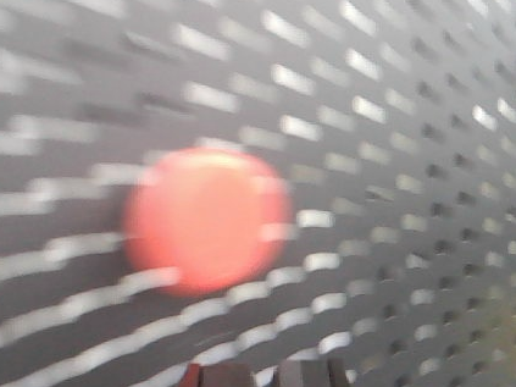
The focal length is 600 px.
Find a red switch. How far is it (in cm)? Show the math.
Location: (207, 211)
Edge pixels: (206, 149), (206, 292)
Size in the image = 292 - 149 = 143 px
Real size ≈ 3.9 cm
Depth = focal length × real size / size in the image = 600 × 3.9 / 143 = 16.4 cm
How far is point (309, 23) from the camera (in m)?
0.199
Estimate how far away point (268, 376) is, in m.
0.205
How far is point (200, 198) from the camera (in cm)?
16.1
